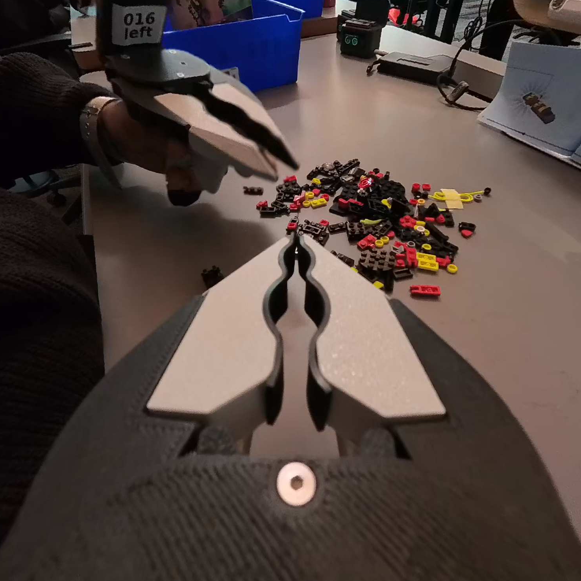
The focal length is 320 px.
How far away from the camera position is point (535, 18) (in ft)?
1.043

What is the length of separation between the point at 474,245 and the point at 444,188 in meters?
0.090

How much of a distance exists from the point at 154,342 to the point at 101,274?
0.787 ft

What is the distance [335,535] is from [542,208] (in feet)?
1.259

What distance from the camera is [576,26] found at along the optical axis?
0.289 metres

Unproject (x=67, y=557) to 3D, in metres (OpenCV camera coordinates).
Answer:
(-0.030, 0.035, 0.046)

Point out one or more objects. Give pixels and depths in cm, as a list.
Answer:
- smooth matt table (493, 357): 21.9 cm

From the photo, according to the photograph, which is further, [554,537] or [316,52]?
[316,52]

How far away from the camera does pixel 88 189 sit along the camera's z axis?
0.371 m

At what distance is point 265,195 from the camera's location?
34.3 cm

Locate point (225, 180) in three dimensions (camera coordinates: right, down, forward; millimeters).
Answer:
(-76, -130, 364)

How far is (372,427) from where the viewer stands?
0.220 ft

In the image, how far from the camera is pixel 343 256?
276mm

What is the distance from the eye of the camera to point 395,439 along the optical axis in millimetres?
62

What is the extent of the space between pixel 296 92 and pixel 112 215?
37.8 centimetres

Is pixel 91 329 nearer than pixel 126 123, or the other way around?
pixel 91 329

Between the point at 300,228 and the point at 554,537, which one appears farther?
the point at 300,228

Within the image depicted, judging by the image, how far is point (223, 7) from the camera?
502 mm
